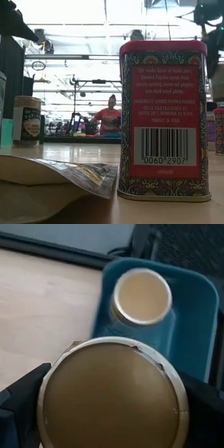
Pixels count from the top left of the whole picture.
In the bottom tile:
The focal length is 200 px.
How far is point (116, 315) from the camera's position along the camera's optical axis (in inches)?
8.57

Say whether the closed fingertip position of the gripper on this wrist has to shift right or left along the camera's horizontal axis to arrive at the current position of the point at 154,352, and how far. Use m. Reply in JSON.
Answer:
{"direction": "right", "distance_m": 0.018}

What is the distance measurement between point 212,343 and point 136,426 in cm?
21.9

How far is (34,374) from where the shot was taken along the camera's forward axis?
0.085 meters

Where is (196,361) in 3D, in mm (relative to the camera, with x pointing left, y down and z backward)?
(-105, 32, -265)

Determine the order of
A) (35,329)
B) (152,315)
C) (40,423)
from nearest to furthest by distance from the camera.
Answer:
(40,423) → (152,315) → (35,329)

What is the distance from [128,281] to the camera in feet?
0.681

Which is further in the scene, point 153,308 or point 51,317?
point 51,317

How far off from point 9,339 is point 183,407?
0.287m

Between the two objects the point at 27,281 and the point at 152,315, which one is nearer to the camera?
the point at 152,315

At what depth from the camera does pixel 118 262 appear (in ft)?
0.797

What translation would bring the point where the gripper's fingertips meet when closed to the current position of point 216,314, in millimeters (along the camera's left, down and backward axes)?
(-126, -45, -147)

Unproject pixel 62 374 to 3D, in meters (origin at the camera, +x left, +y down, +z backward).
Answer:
(0.018, 0.014, -0.073)

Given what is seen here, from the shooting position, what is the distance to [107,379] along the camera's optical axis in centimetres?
7.3

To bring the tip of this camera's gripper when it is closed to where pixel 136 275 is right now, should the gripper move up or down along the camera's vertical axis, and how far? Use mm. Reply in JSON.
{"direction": "up", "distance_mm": 81}

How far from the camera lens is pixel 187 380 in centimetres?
8.7

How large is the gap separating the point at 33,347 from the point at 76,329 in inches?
2.84

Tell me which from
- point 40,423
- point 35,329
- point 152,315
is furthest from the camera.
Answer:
point 35,329

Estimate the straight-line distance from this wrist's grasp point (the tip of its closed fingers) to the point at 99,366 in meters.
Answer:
0.038

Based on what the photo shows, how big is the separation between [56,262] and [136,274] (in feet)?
0.542

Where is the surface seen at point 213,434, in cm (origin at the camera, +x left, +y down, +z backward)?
(-3.3, 3.2, -6.9)

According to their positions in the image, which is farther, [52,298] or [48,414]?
[52,298]

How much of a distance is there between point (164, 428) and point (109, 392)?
2.2 cm

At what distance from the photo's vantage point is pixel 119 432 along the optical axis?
0.071 m

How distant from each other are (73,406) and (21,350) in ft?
0.843

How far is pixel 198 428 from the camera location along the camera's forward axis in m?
0.076

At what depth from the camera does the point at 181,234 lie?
0.629 metres
